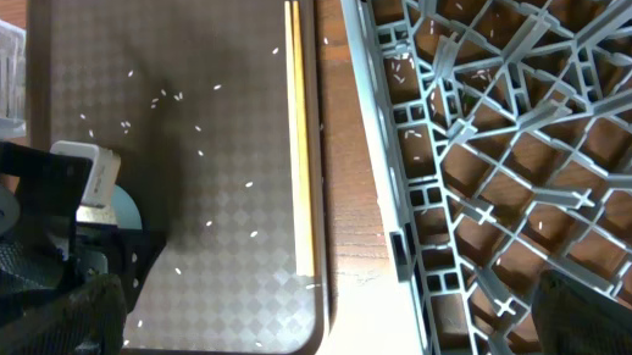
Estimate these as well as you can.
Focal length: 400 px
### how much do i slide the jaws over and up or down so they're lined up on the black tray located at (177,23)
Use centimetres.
Left: 15.0 centimeters, up: 3.3 centimeters.

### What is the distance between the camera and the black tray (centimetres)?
37.7 centimeters.

